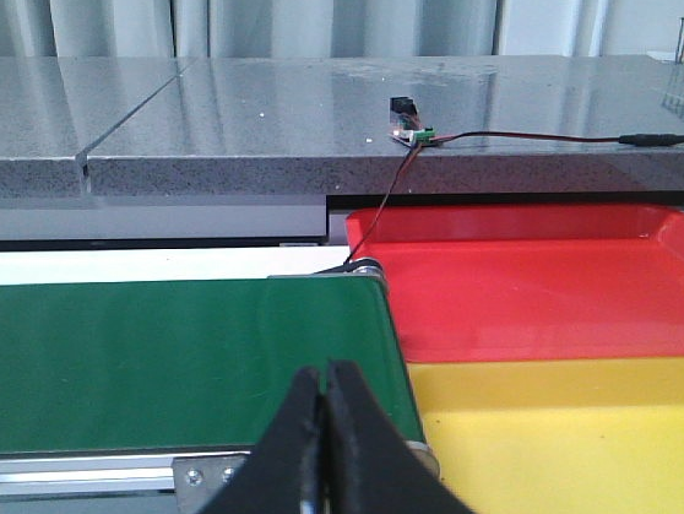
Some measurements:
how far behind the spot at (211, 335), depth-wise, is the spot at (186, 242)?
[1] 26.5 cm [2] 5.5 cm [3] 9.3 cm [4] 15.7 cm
1
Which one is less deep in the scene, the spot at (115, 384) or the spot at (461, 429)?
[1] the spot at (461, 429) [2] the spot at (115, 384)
2
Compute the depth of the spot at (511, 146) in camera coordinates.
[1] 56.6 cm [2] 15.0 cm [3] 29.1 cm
1
